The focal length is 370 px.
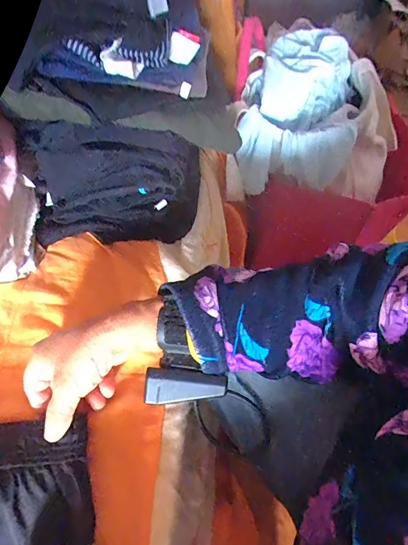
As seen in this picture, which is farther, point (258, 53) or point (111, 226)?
point (258, 53)

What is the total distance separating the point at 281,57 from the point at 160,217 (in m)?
0.309

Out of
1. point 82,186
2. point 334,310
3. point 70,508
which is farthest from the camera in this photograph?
point 82,186

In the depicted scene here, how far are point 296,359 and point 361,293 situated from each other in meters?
0.070

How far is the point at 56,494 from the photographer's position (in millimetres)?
312

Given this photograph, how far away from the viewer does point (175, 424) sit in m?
0.364

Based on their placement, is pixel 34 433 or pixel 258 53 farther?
pixel 258 53

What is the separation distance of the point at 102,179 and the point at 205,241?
0.506ft

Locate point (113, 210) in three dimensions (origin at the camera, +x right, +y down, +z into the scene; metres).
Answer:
(-0.110, -0.075, 0.455)

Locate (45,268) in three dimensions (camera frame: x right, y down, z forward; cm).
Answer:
(-19.5, -0.5, 46.2)

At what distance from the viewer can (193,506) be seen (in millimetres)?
382

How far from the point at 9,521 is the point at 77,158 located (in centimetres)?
34.9

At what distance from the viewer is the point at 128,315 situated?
308mm

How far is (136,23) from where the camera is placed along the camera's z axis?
0.338 metres

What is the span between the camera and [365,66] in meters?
0.502

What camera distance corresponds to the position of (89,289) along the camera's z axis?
446 mm

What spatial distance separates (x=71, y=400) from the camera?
1.040 feet

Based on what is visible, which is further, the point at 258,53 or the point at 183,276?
the point at 258,53

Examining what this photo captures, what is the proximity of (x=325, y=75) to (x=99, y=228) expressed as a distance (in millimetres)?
384

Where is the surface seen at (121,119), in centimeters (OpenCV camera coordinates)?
(-8.4, -15.6, 38.1)

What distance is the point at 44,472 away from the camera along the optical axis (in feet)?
1.036

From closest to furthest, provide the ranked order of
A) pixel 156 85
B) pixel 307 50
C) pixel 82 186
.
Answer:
pixel 156 85 → pixel 82 186 → pixel 307 50

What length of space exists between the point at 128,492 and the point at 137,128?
0.351 metres
